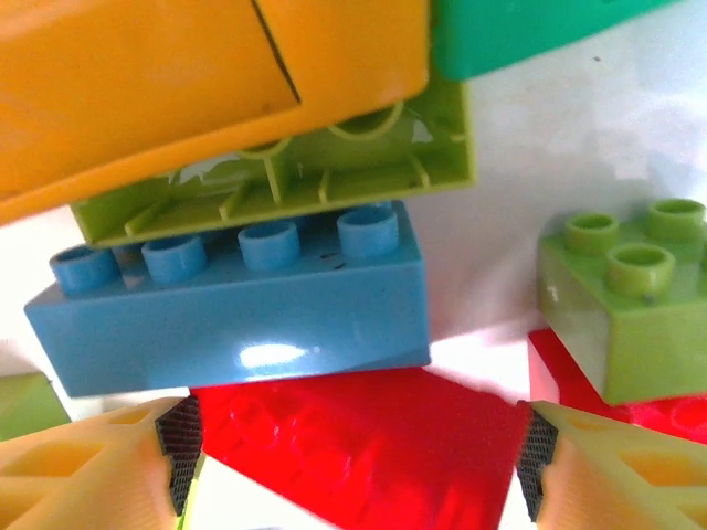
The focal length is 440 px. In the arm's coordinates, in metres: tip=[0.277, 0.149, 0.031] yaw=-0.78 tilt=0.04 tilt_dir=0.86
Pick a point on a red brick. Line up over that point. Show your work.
Red brick: at (331, 414)
Going straight down, the gripper lands at: (357, 420)
Offset right in the picture ≈ -0.005 m
Offset up in the picture ≈ 0.005 m
Picture right, in the arm's axes = (cos(yaw), sin(yaw)) = (cos(-0.78), sin(-0.78)) = (0.711, -0.703)
Picture up, in the arm's axes = (-sin(yaw), cos(yaw)) = (0.703, 0.711)
Move = offset right · picture right + offset up · picture up = -0.005 · (0.711, -0.703) + 0.005 · (0.703, 0.711) = (0.000, 0.007) m
Goal = tip + move = (0.277, 0.149) + (0.000, 0.007) = (0.277, 0.156) m
Distance to move = √(0.000² + 0.007²) = 0.007 m
Lined up before the move (within 0.02 m)? 0.007 < 0.02, so yes
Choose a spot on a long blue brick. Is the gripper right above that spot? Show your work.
Long blue brick: at (232, 308)
Going straight down, the gripper lands at: (357, 420)
Offset right in the picture ≈ -0.019 m
Offset up in the picture ≈ 0.036 m
Picture right, in the arm's axes = (cos(yaw), sin(yaw)) = (cos(-0.78), sin(-0.78)) = (0.711, -0.703)
Picture up, in the arm's axes = (-sin(yaw), cos(yaw)) = (0.703, 0.711)
Move = offset right · picture right + offset up · picture up = -0.019 · (0.711, -0.703) + 0.036 · (0.703, 0.711) = (0.012, 0.039) m
Goal = tip + move = (0.277, 0.149) + (0.012, 0.039) = (0.289, 0.188) m
Distance to move = √(0.012² + 0.039²) = 0.041 m
Lined up (within 0.02 m)? 0.041 ≥ 0.02, so no
